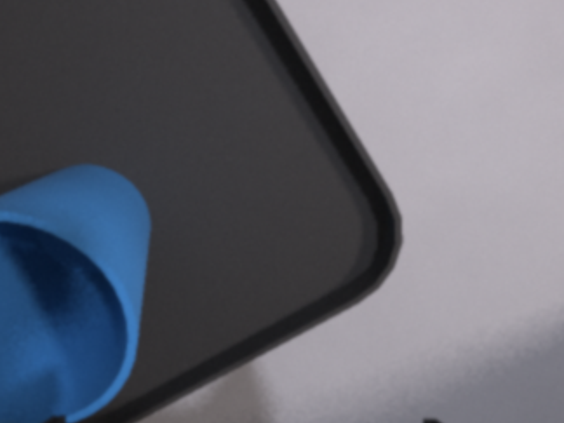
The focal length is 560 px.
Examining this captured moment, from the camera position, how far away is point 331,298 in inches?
10.68

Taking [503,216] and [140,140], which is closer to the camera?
[140,140]

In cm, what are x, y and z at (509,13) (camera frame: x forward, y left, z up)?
(23.6, -9.3, 8.2)

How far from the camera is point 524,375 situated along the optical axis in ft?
0.988

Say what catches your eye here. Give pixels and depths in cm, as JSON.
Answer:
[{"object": "tray", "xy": [86, 61], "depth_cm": 23.2}, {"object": "cup", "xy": [26, 300], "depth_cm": 23.2}]

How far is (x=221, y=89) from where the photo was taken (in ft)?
0.782

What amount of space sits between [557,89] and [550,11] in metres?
0.033

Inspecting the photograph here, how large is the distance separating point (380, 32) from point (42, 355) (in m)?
0.189

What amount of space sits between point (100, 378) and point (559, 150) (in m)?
0.215

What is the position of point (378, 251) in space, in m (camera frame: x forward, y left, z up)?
(0.269, -0.045, -0.019)

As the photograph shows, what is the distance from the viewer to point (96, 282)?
256 millimetres

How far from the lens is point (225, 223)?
0.856 ft

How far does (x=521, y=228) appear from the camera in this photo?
271 mm

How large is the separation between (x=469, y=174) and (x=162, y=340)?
16.7cm

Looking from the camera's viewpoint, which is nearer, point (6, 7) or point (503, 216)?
point (6, 7)

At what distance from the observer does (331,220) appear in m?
0.262

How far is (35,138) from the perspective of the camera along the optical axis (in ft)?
0.795
